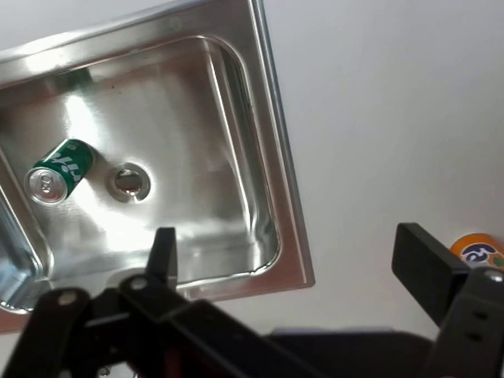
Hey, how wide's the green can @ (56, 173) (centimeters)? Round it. 5 cm.
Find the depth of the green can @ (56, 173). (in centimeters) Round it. 50 cm.
